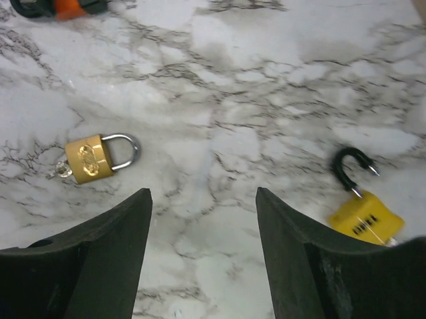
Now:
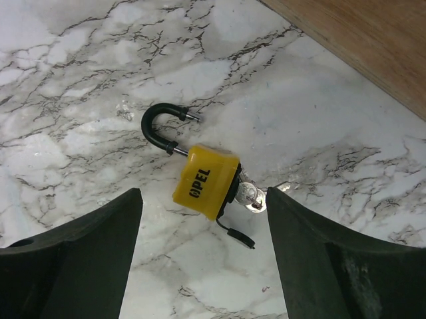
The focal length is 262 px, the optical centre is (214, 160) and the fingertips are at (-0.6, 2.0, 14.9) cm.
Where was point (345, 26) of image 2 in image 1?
out of view
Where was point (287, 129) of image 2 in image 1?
out of view
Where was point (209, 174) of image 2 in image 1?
[377, 222]
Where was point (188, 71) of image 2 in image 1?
[383, 132]
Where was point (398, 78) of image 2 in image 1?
out of view
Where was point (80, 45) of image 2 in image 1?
[316, 77]
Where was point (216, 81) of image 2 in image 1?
[401, 149]
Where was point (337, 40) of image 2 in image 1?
out of view
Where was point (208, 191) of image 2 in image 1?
[368, 234]
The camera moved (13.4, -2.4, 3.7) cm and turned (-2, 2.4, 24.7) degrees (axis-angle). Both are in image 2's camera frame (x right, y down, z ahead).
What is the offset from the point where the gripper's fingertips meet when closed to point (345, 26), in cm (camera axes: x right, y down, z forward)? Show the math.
Match in image 1: out of view, so can't triangulate
Depth ≈ 19.2 cm
Right of the camera ≈ 9.7 cm
Down from the camera ≈ -10.0 cm
Offset = (right, down, depth) − fingertips = (9.7, -10.0, 19.2) − (-0.6, 2.0, 14.9) = (10.3, -12.0, 4.3) cm
If I closed now, would that point be between the fingertips? no
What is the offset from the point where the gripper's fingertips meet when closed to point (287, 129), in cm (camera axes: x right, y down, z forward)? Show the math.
Match in image 1: out of view, so can't triangulate
Depth ≈ 20.9 cm
Right of the camera = (x − centre x) × depth ÷ focal length = (287 − 214) × 20.9 ÷ 262 = 5.8 cm
Down from the camera = (y − centre y) × depth ÷ focal length = (129 − 160) × 20.9 ÷ 262 = -2.5 cm
Offset = (right, down, depth) − fingertips = (5.8, -2.5, 20.9) − (-0.6, 2.0, 14.9) = (6.4, -4.5, 6.0) cm
If I closed now, would that point be between the fingertips? no
